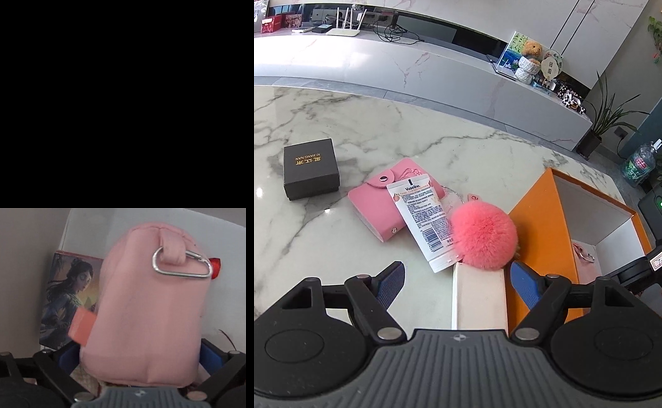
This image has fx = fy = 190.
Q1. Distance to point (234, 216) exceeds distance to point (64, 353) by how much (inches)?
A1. ~1.7 inches

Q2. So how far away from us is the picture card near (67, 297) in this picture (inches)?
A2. ~6.0 inches

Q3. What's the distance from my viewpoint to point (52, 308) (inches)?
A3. ~6.1 inches

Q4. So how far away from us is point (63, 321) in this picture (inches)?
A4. ~6.0 inches

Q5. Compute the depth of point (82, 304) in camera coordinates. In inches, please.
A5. ~5.9 inches

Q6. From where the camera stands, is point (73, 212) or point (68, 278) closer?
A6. point (68, 278)

